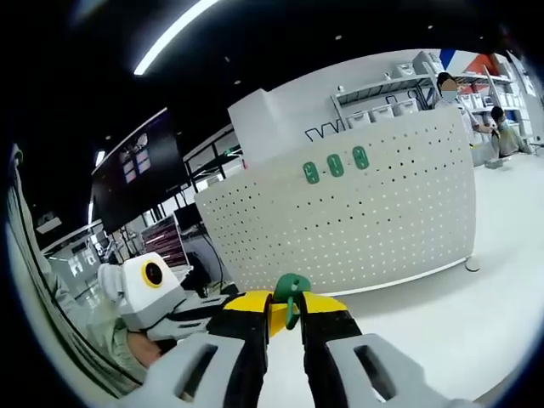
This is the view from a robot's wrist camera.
- the point at (386, 125) z-depth: 11 inches
- closer to viewer the point at (253, 161) vs the point at (408, 253): the point at (408, 253)
- camera range to the point at (339, 260): 15 inches
- real distance the point at (386, 125) to the point at (339, 260): 12 inches
- the point at (291, 107) distance from viewpoint: 100 inches
- viewer distance to the point at (361, 251): 14 inches
- measured depth of the point at (267, 136): 104 inches
